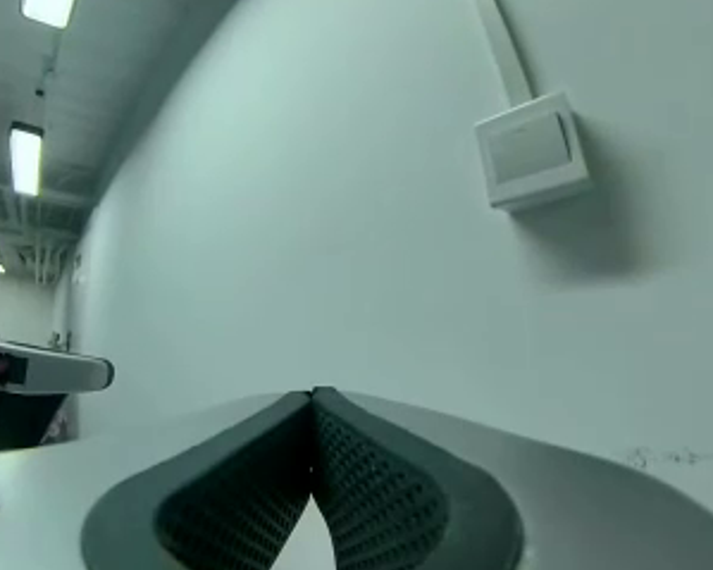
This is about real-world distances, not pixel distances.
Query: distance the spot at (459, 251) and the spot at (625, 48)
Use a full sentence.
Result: Between the spot at (459, 251) and the spot at (625, 48), the distance is 260 millimetres.
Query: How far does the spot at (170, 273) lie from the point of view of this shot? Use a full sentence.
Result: Along the camera's viewing axis, the spot at (170, 273) is 977 millimetres out.
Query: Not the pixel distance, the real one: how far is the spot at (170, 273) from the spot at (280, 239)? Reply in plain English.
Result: Straight-line distance, the spot at (170, 273) to the spot at (280, 239): 559 millimetres.
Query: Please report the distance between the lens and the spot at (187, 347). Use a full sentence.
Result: Looking through the camera, the spot at (187, 347) is about 853 millimetres away.
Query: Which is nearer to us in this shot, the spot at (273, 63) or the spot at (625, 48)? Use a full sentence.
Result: Weighing the spot at (273, 63) against the spot at (625, 48) for camera distance, the nearer is the spot at (625, 48).
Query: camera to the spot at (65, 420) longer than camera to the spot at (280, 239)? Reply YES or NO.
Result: YES
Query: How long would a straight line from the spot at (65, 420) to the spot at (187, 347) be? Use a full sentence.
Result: The spot at (187, 347) lies at a distance from the spot at (65, 420) of about 3287 millimetres.
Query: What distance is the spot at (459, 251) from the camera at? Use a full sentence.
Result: Looking through the camera, the spot at (459, 251) is about 381 millimetres away.
